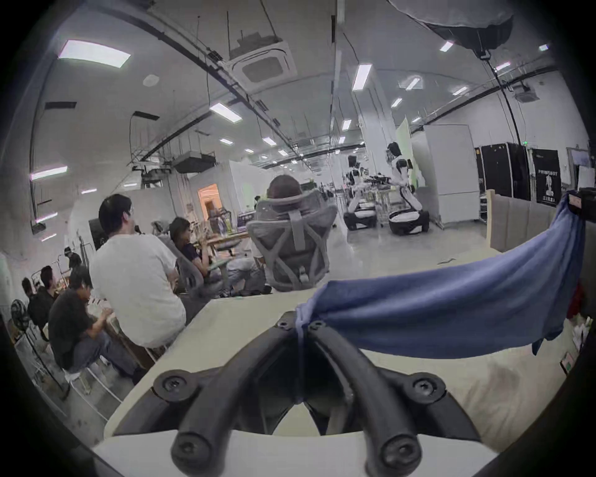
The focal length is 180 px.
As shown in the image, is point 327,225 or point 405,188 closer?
point 327,225

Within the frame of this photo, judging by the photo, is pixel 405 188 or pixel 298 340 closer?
pixel 298 340

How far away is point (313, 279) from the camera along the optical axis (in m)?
1.165

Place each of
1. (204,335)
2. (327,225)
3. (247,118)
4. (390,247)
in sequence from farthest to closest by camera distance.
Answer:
(247,118)
(390,247)
(327,225)
(204,335)

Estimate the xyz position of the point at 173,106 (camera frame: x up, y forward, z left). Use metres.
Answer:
(3.663, 3.126, 3.459)

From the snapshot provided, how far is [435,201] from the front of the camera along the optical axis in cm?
245.2

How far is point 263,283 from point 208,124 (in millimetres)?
6759

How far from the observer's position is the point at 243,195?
21.942 feet

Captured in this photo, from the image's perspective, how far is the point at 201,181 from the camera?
6.467 m

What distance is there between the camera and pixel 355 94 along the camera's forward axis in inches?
171.23

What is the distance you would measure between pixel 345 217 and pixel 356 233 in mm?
443

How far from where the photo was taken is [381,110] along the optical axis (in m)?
4.290

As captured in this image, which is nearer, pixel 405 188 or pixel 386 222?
pixel 405 188

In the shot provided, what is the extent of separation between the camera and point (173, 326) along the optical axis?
758 mm

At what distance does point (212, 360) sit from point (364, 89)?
22.867 feet

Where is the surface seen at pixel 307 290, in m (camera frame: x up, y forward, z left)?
(-0.295, 0.983, -0.052)

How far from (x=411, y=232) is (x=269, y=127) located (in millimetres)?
6504

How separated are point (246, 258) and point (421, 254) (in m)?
2.051

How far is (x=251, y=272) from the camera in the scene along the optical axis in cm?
164.2

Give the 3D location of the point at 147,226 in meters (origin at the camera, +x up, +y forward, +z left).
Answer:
(0.473, 4.989, 5.568)

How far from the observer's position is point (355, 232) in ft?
11.254

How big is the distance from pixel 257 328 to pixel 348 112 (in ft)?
24.052

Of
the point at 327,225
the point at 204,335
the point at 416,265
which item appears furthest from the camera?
the point at 416,265
